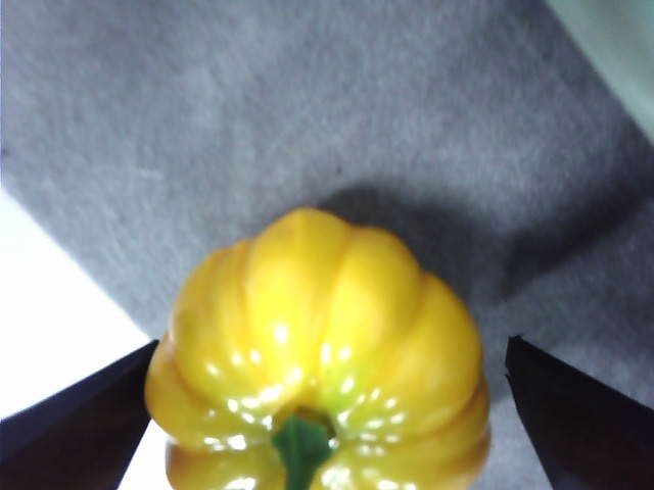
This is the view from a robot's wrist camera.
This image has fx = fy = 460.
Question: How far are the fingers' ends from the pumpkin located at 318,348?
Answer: 37 millimetres

